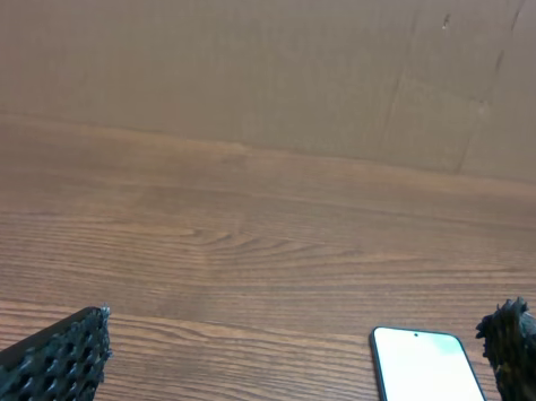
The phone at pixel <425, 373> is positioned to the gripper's right.
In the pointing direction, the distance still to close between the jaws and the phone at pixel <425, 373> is 123 mm.
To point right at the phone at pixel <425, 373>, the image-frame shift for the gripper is down.
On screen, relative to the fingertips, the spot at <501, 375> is lower.
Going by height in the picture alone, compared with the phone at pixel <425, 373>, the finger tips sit higher.
